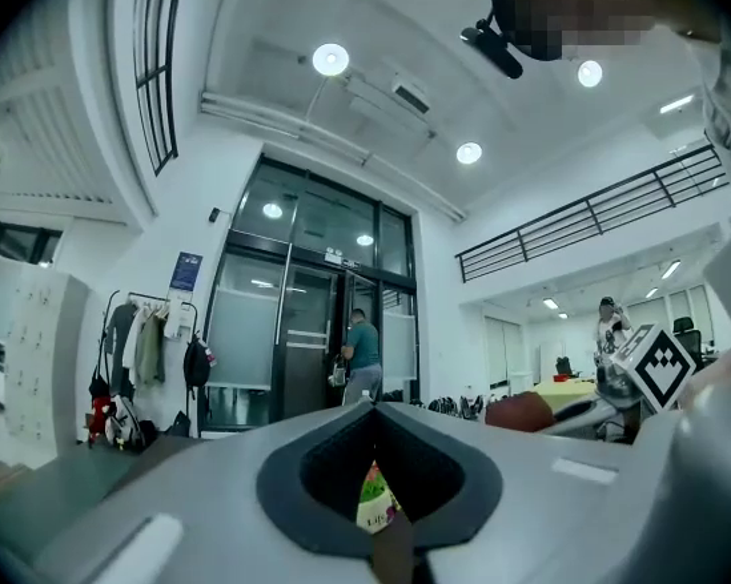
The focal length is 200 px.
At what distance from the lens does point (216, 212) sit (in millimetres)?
2162

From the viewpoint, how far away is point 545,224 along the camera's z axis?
116.65 inches

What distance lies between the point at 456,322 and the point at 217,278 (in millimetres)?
4261

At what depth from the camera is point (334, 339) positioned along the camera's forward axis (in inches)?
114.45

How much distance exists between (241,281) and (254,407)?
1.658 meters

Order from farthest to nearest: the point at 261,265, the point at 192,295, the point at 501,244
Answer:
the point at 501,244 → the point at 261,265 → the point at 192,295

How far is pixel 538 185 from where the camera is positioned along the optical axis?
3.098 m

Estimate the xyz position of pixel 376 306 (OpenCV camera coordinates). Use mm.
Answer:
(181, 249, 3419)

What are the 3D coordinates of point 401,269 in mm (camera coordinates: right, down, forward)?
(742, -475, 4127)

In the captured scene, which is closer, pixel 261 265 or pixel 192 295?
pixel 192 295

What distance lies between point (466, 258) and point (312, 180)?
375.2 centimetres

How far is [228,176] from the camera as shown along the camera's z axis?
7.860 feet

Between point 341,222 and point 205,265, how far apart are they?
7.743 feet

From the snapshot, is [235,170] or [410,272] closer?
[235,170]

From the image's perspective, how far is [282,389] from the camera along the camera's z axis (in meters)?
2.347

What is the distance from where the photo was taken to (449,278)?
13.996 feet

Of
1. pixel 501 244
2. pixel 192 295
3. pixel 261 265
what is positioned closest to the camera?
pixel 192 295

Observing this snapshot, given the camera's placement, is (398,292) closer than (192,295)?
No

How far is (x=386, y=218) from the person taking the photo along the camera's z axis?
4.329 m

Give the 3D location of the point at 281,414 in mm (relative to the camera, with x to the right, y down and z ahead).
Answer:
(-1097, 1564, 2239)

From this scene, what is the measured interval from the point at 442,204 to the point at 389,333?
10.962 ft

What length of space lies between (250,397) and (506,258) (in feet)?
16.325

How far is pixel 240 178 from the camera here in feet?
8.178
